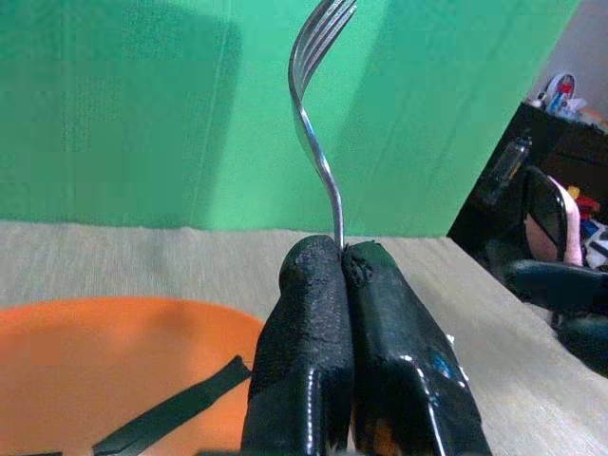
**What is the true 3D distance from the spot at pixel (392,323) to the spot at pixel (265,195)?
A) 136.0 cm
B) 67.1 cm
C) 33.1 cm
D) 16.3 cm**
C) 33.1 cm

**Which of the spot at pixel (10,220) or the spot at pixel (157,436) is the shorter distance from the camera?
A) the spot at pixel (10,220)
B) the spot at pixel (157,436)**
B) the spot at pixel (157,436)

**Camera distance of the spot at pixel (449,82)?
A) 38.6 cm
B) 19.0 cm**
A) 38.6 cm

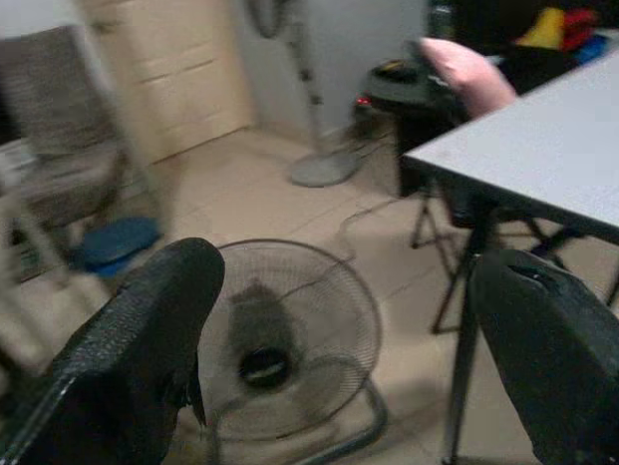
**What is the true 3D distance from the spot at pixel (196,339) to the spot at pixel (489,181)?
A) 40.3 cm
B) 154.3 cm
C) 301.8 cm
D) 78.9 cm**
A) 40.3 cm

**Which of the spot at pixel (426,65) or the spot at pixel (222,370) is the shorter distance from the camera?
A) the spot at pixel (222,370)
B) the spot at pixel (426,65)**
A) the spot at pixel (222,370)

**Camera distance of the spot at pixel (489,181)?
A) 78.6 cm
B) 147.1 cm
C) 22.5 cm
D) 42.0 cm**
D) 42.0 cm

